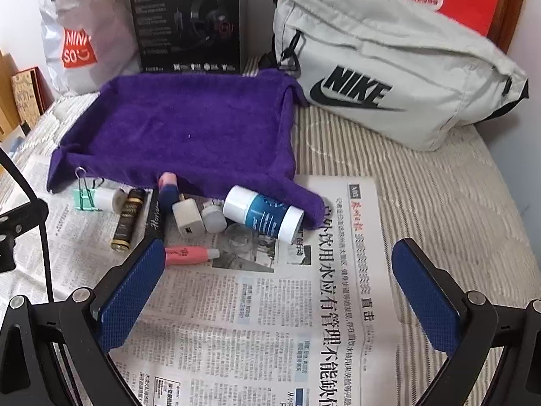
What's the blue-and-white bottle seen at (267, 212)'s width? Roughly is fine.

I'd say 3 centimeters.

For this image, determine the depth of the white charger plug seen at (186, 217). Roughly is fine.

Roughly 25 centimeters from the viewpoint.

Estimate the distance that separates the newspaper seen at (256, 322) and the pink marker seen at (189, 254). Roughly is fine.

That's roughly 9 centimeters.

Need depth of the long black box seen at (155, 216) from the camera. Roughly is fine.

About 26 centimeters from the camera.

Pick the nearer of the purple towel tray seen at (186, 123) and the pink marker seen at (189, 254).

The pink marker is closer.

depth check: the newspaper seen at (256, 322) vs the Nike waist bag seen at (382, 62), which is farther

The Nike waist bag, by depth.

